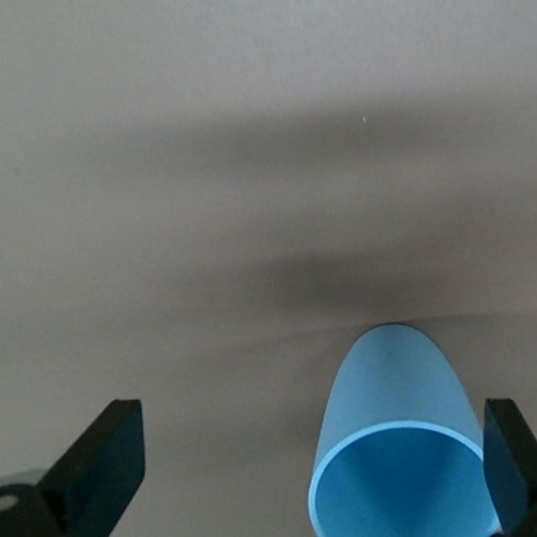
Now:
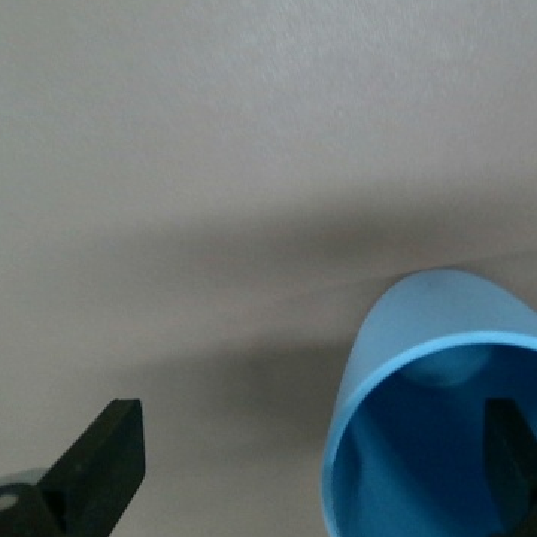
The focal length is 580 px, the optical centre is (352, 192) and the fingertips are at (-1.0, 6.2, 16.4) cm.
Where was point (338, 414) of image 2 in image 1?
[320, 452]
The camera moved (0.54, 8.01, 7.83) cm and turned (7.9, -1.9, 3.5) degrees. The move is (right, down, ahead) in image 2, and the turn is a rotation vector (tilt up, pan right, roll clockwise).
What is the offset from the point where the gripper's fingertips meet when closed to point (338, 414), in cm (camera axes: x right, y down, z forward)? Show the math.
Same point in image 1: (320, 452)
Lens distortion: small
With the camera's turn undone = (320, 452) rotated by (-7.9, 1.9, -3.5) degrees = (357, 556)
Shift in y = 556 - 414 = 142 px
Pixels from centre = 556 - 192 = 364 px
Depth = (focal length * move down - pixels from centre * move ahead) / shift = (580 * 8.01 - 364 * 7.83) / 142 = (4645.8 - 2850.12) / 142 = 1795.68 / 142 = 12.6 cm
Right of the camera = (x - centre x) * depth / focal length = (338 - 352) * 12.6 / 580 = -0.3 cm
Down from the camera = (y - centre y) * depth / focal length = (414 - 192) * 12.6 / 580 = 4.8 cm
Offset = (right, down, depth) - fingertips = (-0.3, 4.8, 12.6) - (-1.0, 6.2, 16.4) = (0.7, -1.4, -3.8) cm
Would closing now pinch that exact spot? maybe
